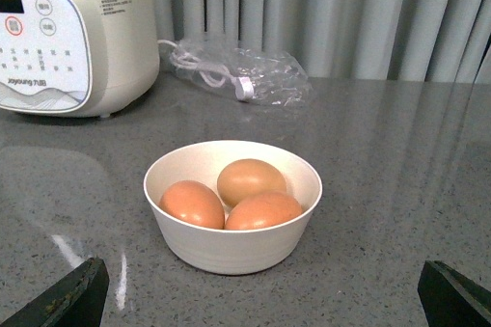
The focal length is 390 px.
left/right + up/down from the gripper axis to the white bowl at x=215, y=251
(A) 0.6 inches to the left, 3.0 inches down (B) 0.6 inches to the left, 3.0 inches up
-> A
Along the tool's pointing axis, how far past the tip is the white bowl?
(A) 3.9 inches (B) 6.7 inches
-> A
